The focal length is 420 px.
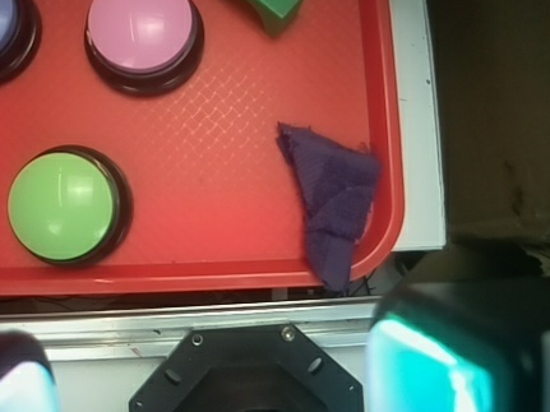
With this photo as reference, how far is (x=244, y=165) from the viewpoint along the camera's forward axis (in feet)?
1.059

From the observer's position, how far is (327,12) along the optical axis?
1.115 ft

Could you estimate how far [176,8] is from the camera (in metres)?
0.284

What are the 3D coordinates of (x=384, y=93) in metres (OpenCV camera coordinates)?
(0.082, -0.084, 0.325)

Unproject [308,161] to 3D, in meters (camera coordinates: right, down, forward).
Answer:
(0.025, -0.033, 0.317)

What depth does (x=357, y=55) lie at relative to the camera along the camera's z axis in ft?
1.117

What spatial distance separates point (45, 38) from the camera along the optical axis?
30.5 centimetres

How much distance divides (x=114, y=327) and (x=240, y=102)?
7.71 inches

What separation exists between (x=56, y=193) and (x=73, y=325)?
10.3cm

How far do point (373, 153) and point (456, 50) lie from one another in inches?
4.30

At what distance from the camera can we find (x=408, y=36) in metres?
0.351

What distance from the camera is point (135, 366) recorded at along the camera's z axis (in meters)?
0.304

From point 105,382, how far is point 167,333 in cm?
6.3

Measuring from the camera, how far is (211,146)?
0.320 m

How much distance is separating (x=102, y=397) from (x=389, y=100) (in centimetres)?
31.1

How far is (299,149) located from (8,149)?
0.732ft

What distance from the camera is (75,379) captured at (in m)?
0.298

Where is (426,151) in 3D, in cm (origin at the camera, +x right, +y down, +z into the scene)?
(12.0, -4.3, 34.9)
